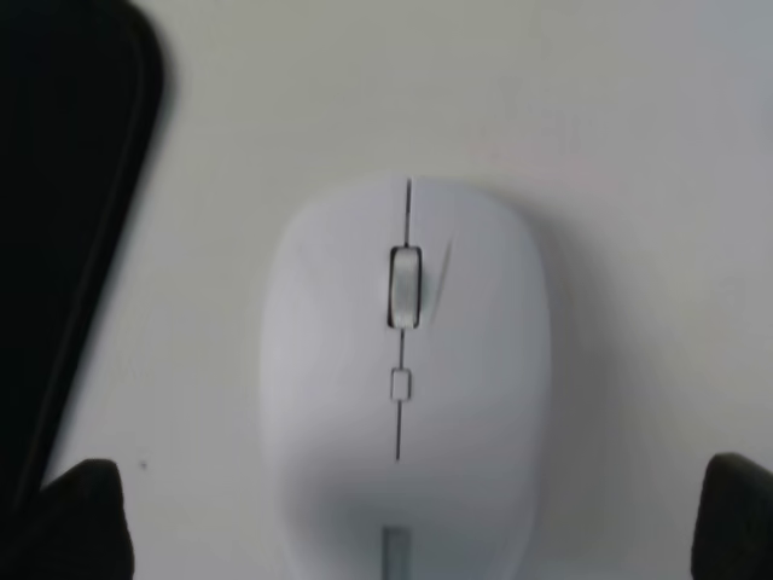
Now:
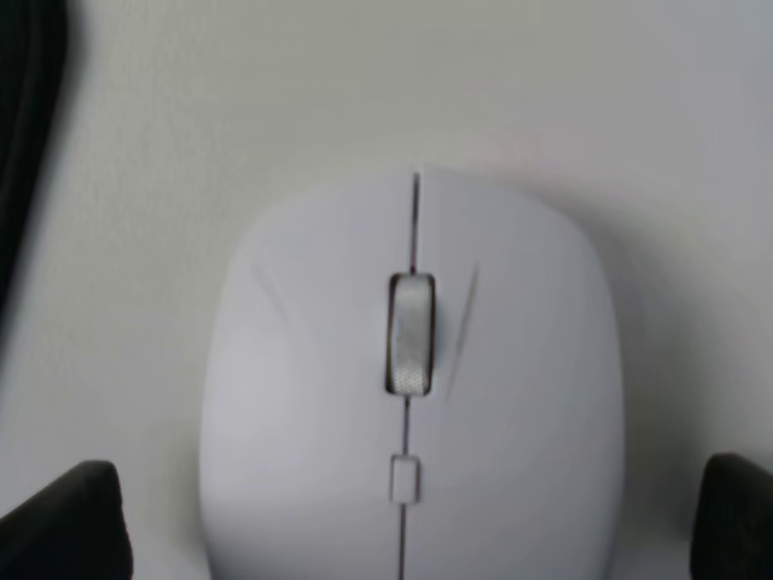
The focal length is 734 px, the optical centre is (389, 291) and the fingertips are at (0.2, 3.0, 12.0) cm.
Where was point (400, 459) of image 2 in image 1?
[398, 371]
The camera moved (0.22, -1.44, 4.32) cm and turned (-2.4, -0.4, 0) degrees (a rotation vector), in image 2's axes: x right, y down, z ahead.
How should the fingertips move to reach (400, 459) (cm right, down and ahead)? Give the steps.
In image 1: (398, 371)
Lens distortion: small
Without the rotation = (398, 371) rotated by (2.4, 0.4, 0) degrees = (403, 340)
Parallax in y = 340 - 459 = -119 px
Pixels from centre = 340 - 291 = 49 px
Depth = (focal length * move down - pixels from centre * move ahead) / parallax = (734 * (-1.44) - 49 * 4.32) / (-119) = (-1056.96 - 211.68) / (-119) = -1268.64 / (-119) = 10.7 cm
Right of the camera = (x - centre x) * depth / focal length = (400 - 389) * 10.7 / 734 = 0.2 cm
Down from the camera = (y - centre y) * depth / focal length = (459 - 291) * 10.7 / 734 = 2.4 cm
From the fingertips = (right, down, depth) - fingertips = (0.2, 2.4, 10.7) - (0.2, 3.0, 12.0) = (0.0, -0.6, -1.3) cm
Is that point where the fingertips would close? maybe
